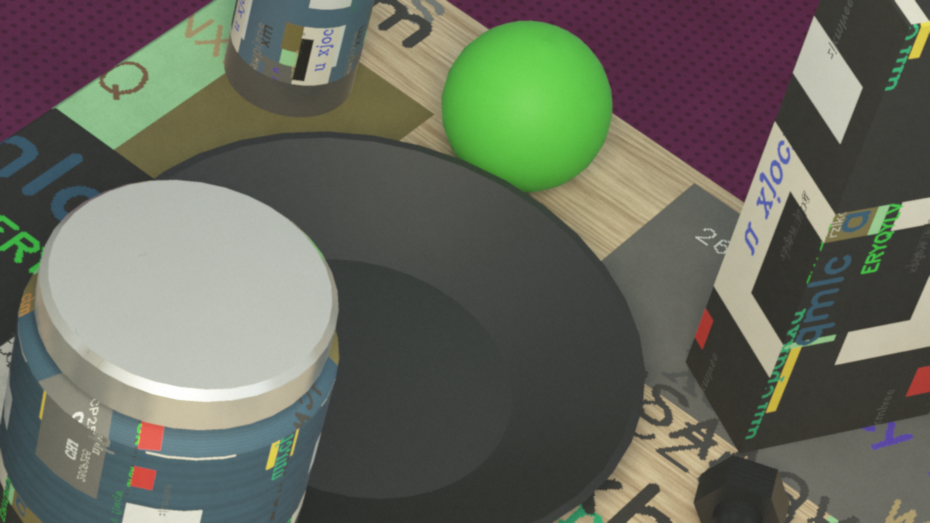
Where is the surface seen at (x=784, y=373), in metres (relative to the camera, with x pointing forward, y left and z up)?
(1.061, -0.099, -0.035)

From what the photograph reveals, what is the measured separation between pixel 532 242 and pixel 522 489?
101 millimetres

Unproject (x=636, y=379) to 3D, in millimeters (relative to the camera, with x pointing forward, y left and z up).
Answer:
(1066, -53, -37)

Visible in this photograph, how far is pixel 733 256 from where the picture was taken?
42.06 inches

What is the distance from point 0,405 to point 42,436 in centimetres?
16.2

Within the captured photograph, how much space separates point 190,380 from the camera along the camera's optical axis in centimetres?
85.4

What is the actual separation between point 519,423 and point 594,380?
0.027m

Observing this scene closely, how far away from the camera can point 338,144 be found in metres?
1.113

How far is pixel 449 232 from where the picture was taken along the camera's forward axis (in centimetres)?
111.1

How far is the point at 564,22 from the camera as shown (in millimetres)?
2617

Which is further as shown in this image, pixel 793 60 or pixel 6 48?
pixel 793 60

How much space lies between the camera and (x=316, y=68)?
113.7cm

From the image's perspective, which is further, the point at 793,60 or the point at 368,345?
the point at 793,60

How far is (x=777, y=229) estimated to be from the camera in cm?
104.1

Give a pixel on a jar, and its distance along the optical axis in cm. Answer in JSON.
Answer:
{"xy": [168, 363], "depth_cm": 85.7}

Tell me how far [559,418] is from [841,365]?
0.090m

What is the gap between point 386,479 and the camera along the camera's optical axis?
1043 millimetres
